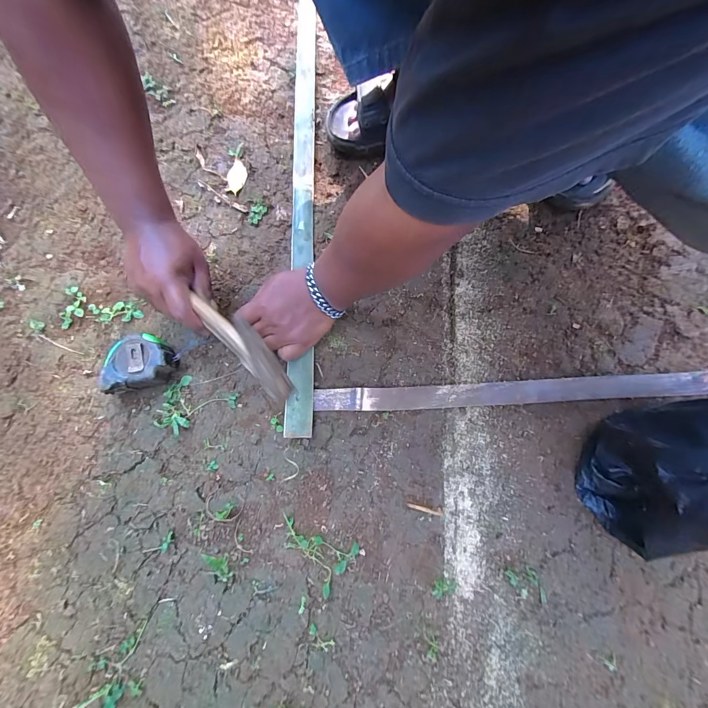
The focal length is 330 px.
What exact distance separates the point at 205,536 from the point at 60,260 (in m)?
0.450

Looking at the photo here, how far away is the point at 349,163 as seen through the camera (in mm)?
521

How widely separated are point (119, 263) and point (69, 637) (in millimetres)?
463

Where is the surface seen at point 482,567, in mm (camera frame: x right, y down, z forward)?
(146, 242, 379)

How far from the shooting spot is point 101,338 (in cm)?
46.0

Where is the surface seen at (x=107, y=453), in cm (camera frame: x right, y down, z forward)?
(-30.8, 12.5, 41.8)

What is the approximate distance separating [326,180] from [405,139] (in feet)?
1.260

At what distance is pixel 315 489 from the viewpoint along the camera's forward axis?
40.6 cm

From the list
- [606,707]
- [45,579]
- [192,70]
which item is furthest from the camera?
[192,70]

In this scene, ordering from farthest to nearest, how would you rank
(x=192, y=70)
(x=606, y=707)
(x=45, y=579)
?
(x=192, y=70), (x=45, y=579), (x=606, y=707)

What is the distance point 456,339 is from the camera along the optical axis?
446 millimetres

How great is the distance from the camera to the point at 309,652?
0.358m

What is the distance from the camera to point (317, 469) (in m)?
0.411

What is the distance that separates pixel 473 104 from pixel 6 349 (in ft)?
2.050

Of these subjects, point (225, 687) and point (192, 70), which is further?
point (192, 70)

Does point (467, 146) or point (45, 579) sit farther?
point (45, 579)

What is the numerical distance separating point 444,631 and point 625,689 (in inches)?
7.46

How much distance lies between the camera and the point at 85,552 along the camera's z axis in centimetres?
38.7

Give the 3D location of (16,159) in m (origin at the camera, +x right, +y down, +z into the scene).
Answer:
(-0.553, -0.319, 0.548)

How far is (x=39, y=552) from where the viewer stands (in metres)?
0.390

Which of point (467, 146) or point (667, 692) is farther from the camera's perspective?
point (667, 692)

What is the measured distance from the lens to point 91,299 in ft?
1.553

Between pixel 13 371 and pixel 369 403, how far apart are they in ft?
1.577
